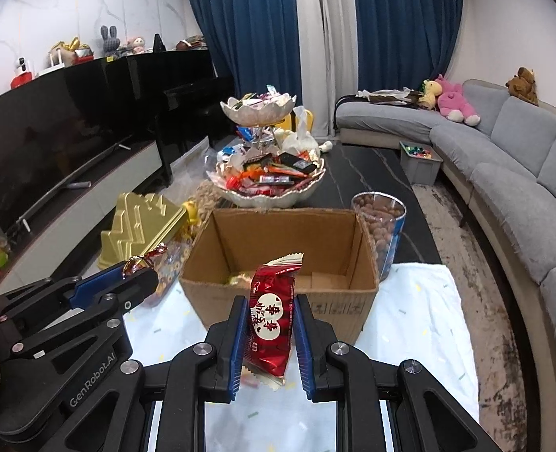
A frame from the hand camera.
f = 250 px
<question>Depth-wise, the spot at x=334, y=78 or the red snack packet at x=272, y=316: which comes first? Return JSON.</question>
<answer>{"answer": "red snack packet at x=272, y=316"}</answer>
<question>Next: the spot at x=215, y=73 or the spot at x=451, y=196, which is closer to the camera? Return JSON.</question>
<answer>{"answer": "spot at x=451, y=196"}</answer>
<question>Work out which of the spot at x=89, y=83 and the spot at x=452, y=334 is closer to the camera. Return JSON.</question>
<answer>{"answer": "spot at x=452, y=334"}</answer>
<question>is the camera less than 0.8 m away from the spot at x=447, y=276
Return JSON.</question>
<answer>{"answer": true}</answer>
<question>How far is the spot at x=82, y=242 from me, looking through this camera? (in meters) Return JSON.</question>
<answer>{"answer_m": 1.02}</answer>
